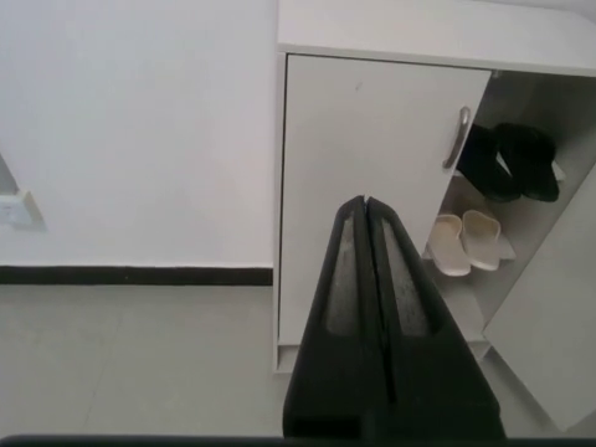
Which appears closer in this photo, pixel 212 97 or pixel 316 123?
pixel 316 123

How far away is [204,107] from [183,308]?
446 millimetres

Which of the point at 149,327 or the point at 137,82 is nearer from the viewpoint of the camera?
the point at 137,82

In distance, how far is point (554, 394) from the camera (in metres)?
0.613

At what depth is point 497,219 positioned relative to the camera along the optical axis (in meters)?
0.721

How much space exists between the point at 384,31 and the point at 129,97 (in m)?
0.420

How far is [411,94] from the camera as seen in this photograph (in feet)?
1.302

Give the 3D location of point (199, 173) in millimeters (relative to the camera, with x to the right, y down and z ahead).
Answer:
(-174, -90, 739)

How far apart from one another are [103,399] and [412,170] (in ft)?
2.240

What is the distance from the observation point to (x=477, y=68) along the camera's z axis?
15.07 inches

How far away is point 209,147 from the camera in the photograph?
704mm

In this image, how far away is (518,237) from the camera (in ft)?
2.156

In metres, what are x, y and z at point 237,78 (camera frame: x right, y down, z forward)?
(-0.090, -0.219, 0.625)

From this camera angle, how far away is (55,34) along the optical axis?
22.91 inches

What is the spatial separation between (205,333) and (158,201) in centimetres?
28.7

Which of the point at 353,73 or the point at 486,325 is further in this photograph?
the point at 486,325

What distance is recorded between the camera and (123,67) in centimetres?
61.4

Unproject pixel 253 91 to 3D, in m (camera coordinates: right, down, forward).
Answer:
(-0.068, -0.205, 0.639)

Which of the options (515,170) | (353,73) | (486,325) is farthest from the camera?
(486,325)

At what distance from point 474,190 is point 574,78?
0.833 feet

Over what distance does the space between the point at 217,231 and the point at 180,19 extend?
0.395 metres

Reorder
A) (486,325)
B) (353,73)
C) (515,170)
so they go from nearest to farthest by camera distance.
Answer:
(353,73)
(515,170)
(486,325)

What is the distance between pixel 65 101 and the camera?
646 mm
